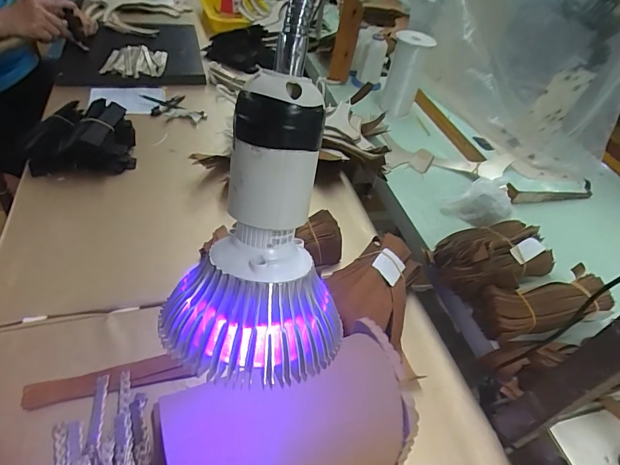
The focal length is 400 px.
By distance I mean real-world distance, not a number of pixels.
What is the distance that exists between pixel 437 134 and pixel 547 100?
0.191 metres

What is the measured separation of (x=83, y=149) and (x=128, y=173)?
0.072 meters

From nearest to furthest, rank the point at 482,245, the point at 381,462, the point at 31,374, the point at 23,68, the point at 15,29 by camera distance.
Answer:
the point at 381,462
the point at 31,374
the point at 482,245
the point at 15,29
the point at 23,68

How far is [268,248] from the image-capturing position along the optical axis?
0.582 ft

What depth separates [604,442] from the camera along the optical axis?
40.1 centimetres

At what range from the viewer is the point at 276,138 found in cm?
15.1

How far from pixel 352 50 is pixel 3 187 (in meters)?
1.106

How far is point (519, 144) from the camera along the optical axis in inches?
29.33

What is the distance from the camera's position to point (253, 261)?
0.176 meters

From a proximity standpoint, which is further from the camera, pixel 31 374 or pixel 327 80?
pixel 327 80

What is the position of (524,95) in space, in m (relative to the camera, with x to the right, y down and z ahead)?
(0.396, -0.252, 0.734)

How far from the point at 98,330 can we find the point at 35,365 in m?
0.064

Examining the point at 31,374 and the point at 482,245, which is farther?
the point at 482,245

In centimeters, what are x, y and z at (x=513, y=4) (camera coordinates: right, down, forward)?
(39.4, -44.1, 76.8)

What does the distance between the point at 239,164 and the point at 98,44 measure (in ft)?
3.104

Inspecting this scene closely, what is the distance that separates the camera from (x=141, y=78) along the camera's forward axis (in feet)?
2.599

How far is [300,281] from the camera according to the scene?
0.180 meters

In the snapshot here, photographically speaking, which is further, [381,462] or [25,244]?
[25,244]

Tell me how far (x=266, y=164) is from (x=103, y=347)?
379 mm

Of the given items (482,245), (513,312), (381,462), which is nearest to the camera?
(381,462)

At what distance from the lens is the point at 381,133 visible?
70.9cm

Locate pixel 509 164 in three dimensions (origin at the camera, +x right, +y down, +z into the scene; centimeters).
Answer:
(34.2, -11.7, 68.0)

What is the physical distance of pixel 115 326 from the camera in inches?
17.81
